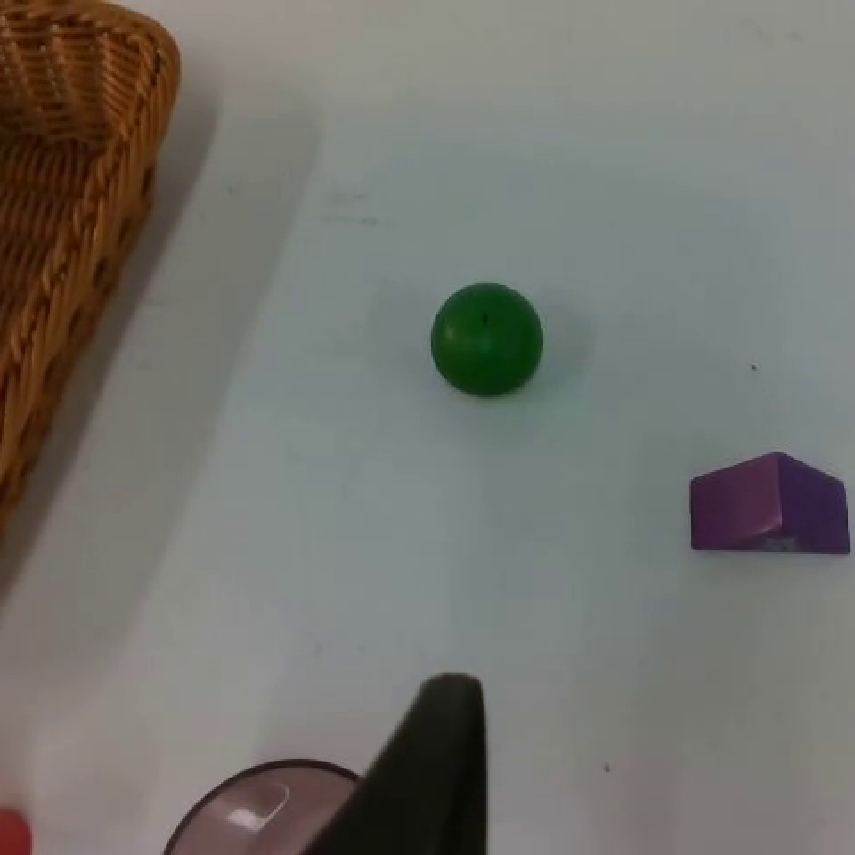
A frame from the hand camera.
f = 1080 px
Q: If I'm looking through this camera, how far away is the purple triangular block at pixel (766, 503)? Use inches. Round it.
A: Roughly 15 in from the viewpoint.
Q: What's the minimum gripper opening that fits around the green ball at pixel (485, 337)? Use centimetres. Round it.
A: Best guess: 4 cm.
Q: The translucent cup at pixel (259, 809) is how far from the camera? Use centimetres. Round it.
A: Around 30 cm.
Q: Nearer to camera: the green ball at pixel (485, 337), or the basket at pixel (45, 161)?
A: The green ball, by the look of it.
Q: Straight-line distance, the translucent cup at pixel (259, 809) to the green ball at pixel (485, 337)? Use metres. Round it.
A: Around 0.19 m.
